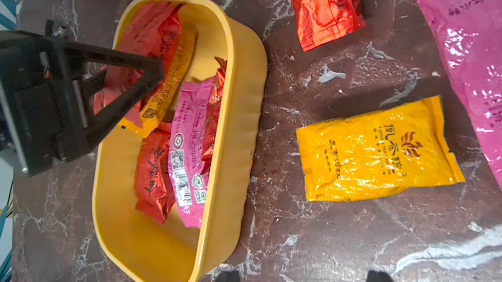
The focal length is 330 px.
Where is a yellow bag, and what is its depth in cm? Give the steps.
Position in the image: (372, 155)
Edge pixels: (303, 170), (445, 140)
Span in the image = √((445 - 303)² + (170 - 140)²) = 145 px
Real span ≈ 10.4 cm
Depth = focal length × real span / span in the image = 330 × 10.4 / 145 = 23.7 cm
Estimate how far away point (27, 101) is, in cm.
17.0
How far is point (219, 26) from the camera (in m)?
0.340
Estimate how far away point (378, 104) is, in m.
0.260
